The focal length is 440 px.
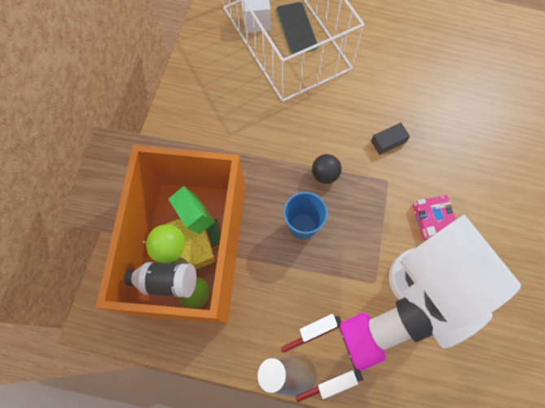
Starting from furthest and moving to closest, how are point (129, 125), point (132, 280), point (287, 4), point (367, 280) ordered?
point (129, 125), point (287, 4), point (367, 280), point (132, 280)

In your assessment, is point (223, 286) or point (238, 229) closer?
point (223, 286)

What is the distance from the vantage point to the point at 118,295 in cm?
80.5

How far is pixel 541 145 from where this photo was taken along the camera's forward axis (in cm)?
101.2

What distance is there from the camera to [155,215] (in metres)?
0.97

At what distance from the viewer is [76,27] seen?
3.891 ft

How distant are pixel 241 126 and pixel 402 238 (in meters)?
0.45

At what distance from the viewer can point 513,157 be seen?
3.291 feet

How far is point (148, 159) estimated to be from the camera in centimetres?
86.2

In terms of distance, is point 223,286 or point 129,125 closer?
point 223,286

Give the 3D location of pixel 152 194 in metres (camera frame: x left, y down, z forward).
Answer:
(0.253, -0.020, 0.942)

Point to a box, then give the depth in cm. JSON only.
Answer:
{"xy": [433, 214], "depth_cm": 93.0}

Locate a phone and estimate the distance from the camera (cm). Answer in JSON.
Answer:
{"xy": [296, 27], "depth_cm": 111.7}

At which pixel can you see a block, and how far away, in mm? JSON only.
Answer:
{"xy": [260, 13], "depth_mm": 1064}

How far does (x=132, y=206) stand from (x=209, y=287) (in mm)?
230

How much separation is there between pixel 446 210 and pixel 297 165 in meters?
0.35

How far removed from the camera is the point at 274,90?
106.7 centimetres

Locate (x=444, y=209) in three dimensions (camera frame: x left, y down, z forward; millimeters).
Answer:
(-375, 12, 933)

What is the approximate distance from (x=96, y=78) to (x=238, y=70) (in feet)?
1.66

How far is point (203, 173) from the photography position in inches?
35.59
